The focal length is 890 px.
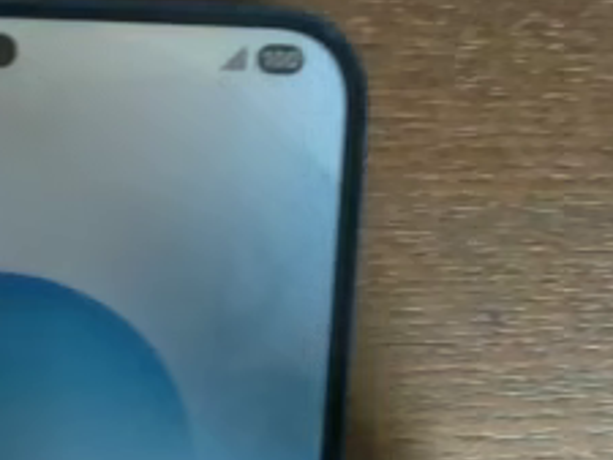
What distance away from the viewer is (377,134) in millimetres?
110

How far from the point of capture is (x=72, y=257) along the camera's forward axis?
0.308ft

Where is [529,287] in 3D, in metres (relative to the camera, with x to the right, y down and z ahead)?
(0.027, 0.007, 0.116)

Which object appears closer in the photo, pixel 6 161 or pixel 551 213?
pixel 6 161

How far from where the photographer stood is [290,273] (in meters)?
0.100

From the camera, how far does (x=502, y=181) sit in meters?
0.114

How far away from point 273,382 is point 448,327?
0.025 meters

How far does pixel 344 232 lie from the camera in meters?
0.102

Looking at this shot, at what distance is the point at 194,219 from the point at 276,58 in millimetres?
19

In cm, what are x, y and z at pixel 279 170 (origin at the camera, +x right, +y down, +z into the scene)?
(-0.3, -0.6, 9.9)

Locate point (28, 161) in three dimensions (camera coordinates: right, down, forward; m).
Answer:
(-0.030, -0.007, 0.092)

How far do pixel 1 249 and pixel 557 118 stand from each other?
2.66 inches

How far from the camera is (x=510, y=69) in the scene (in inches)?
4.46

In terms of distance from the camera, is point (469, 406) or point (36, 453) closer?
point (36, 453)

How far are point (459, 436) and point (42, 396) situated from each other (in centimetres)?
5.3

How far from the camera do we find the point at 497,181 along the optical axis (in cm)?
11.4

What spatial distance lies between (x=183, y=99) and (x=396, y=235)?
0.032 m

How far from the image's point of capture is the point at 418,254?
11.2 centimetres

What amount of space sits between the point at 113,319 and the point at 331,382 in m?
0.026

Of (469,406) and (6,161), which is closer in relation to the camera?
(6,161)

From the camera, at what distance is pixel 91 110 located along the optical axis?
0.093m
